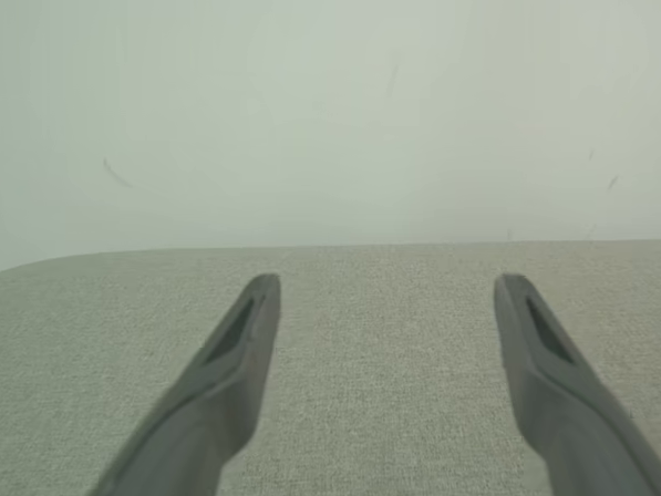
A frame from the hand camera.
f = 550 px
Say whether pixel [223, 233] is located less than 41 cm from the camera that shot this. No
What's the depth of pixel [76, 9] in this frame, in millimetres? I'd estimate 534 mm.
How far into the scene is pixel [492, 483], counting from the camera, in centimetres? About 22.8 cm.
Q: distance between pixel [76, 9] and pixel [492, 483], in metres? Looks like 0.547 m.
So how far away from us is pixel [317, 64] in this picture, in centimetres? Pixel [317, 64] sits about 54.9 cm away.
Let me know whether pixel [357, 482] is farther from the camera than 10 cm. Yes
